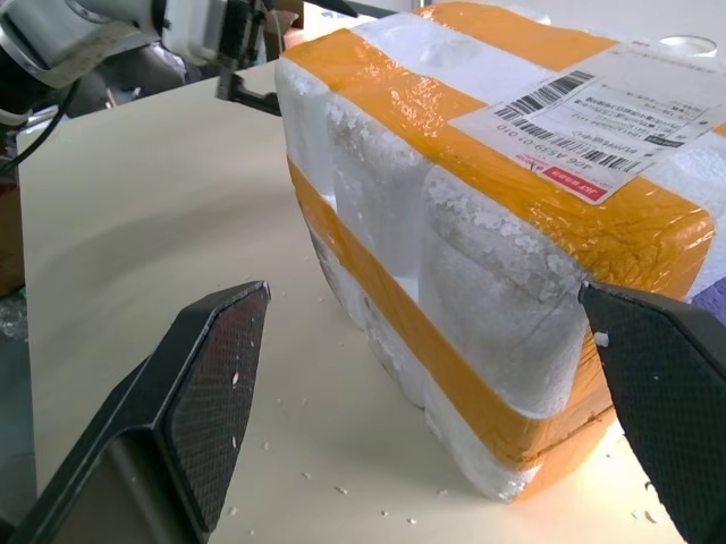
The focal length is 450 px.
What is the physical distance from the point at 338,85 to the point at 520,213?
0.12 m

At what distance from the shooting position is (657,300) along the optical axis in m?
0.08

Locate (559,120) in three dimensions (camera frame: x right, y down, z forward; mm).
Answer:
(69, -52, 155)

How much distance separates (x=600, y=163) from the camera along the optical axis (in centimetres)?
13.3

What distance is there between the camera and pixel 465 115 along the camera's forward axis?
6.54 inches

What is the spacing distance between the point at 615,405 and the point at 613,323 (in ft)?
0.05

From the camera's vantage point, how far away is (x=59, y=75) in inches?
13.36

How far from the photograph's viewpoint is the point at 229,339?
0.08 m

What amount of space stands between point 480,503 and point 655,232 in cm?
20.8

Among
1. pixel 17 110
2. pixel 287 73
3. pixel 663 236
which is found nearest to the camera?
pixel 663 236

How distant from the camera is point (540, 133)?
0.15 metres

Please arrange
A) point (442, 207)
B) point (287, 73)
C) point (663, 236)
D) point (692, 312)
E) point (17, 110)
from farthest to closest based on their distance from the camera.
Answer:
point (17, 110)
point (287, 73)
point (442, 207)
point (663, 236)
point (692, 312)

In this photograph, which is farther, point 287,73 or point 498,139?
point 287,73

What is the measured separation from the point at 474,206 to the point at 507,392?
6.7 centimetres

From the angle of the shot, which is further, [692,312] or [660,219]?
[660,219]

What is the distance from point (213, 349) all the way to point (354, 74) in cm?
17.4

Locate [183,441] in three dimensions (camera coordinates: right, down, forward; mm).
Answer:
(-24, 23, 60)

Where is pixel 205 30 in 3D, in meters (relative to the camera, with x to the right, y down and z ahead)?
(-0.102, -0.160, 0.296)

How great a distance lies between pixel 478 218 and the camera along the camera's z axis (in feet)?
0.42

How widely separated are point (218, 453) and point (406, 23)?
24.9 cm

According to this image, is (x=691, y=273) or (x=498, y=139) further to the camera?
(x=498, y=139)

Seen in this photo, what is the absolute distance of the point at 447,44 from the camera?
22.2 cm

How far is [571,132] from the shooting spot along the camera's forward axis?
0.15 m
